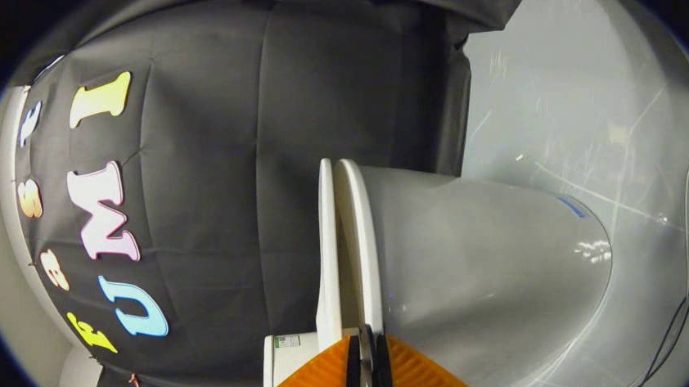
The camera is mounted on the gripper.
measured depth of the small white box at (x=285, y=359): 40.0 centimeters
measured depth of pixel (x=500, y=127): 52.9 centimeters
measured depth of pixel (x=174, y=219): 65.5 centimeters
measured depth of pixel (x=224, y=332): 76.7 centimeters
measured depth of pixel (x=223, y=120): 61.2 centimeters
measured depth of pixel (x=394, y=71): 64.0 centimeters
